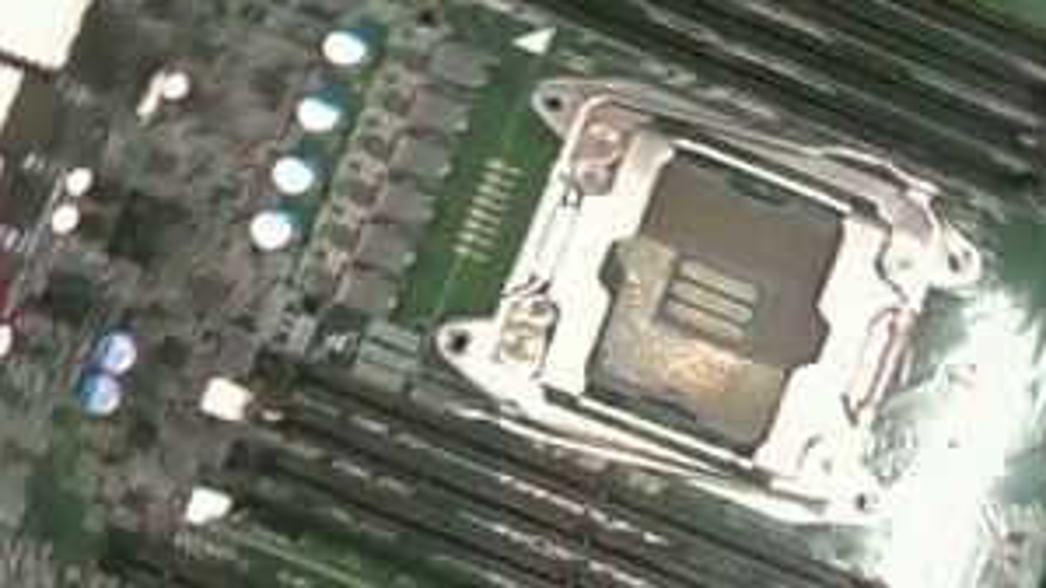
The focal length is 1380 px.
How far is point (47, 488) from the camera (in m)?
0.30
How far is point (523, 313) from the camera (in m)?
0.30
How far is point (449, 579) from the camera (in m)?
0.30
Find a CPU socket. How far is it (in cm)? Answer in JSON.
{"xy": [715, 292], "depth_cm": 30.2}
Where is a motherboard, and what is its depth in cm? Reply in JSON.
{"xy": [613, 306], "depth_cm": 30.0}
